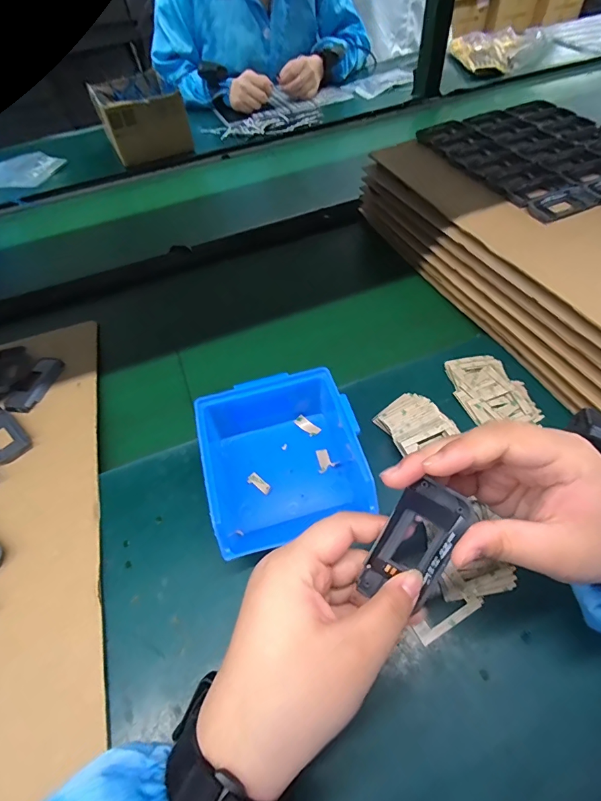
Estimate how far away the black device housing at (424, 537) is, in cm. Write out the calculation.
Endpoints: (433, 480), (367, 598)
Real span ~ 7.6 cm
Apparent span = sqrt((433 - 367)**2 + (598 - 480)**2) = 135 px
Focal length ~ 400 px
Depth = focal length * real span / apparent span = 400 * 7.6 / 135 = 22.5 cm
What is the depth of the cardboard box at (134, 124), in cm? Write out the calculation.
Endpoints: (130, 76), (154, 164)
Real span ~ 19.2 cm
Apparent span = sqrt((154 - 130)**2 + (164 - 76)**2) = 91 px
Depth = focal length * real span / apparent span = 400 * 19.2 / 91 = 84.4 cm
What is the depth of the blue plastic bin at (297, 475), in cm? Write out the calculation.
Endpoints: (203, 477), (359, 432)
Real span ~ 14.0 cm
Apparent span = sqrt((359 - 203)**2 + (477 - 432)**2) = 162 px
Depth = focal length * real span / apparent span = 400 * 14.0 / 162 = 34.6 cm
